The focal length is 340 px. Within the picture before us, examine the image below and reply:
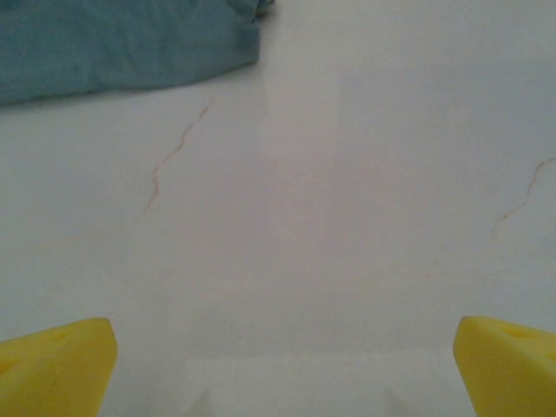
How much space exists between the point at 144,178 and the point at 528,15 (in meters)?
0.336

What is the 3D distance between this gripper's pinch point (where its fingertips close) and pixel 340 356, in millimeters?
54

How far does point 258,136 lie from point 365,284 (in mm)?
114

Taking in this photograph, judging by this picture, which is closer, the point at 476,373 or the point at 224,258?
the point at 476,373

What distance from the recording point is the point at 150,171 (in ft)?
0.671

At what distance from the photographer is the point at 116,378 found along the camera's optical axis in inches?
5.36

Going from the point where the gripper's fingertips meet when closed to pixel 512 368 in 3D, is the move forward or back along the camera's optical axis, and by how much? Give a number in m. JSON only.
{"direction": "back", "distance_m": 0.021}

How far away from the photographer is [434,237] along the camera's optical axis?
0.543 ft

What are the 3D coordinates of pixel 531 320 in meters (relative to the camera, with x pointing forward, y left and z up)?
(0.140, -0.104, -0.046)

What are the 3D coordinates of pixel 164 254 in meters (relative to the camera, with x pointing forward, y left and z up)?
(0.169, 0.057, -0.023)

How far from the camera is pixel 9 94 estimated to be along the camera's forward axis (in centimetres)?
24.7

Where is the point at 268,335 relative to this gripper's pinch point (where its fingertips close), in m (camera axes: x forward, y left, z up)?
(0.049, 0.006, -0.019)

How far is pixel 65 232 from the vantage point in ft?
0.595

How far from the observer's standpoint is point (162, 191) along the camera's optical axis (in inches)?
7.66

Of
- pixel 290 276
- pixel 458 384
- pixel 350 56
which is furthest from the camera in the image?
pixel 350 56

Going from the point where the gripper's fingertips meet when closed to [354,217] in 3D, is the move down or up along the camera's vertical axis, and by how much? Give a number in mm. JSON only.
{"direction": "up", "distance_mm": 30}

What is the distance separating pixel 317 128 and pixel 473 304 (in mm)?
132

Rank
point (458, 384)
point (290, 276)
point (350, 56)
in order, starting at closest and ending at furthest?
point (458, 384)
point (290, 276)
point (350, 56)

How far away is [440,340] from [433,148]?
112mm

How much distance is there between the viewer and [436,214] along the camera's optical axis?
174 mm

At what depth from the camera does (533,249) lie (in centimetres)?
15.8

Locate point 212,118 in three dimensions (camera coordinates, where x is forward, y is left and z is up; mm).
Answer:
(231, 45, 61)

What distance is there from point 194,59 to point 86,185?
0.121m

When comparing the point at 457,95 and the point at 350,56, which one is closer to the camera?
the point at 457,95

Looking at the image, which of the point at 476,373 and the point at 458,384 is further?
the point at 458,384

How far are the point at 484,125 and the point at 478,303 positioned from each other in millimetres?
121

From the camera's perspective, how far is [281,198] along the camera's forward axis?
0.610 feet
